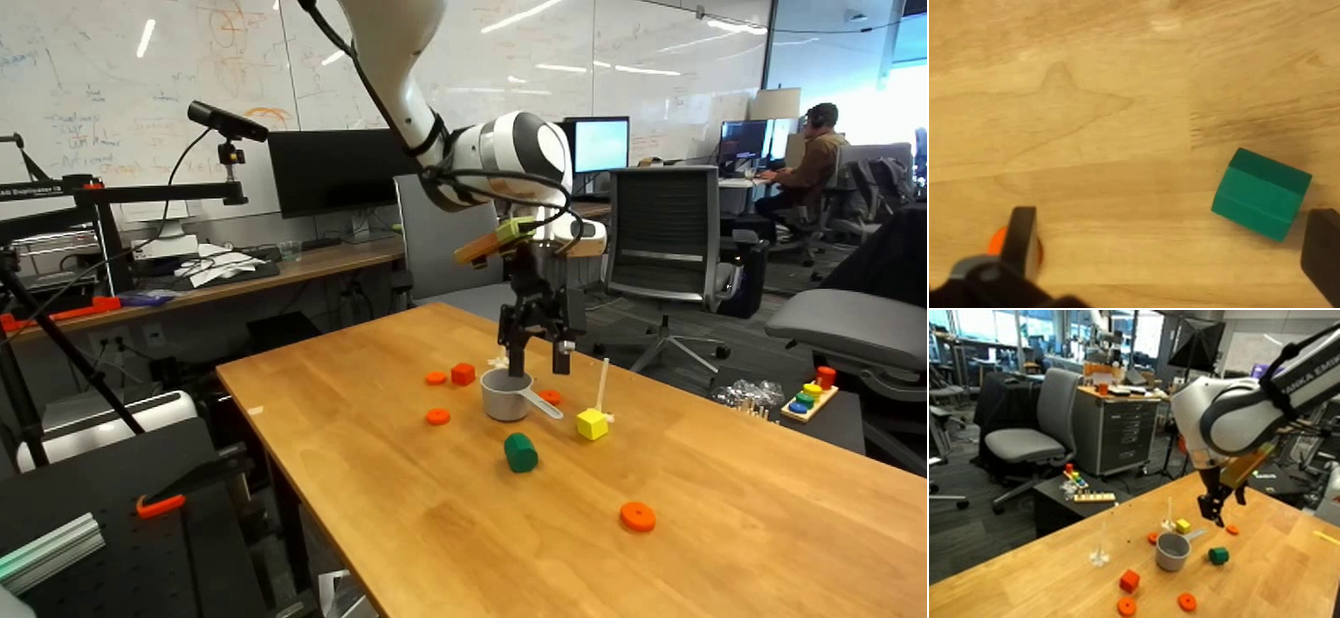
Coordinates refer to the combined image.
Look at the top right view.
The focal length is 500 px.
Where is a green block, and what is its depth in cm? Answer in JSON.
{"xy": [1261, 194], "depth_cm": 24.4}
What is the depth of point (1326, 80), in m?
0.269
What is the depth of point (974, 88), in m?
0.361
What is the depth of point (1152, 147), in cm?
30.6
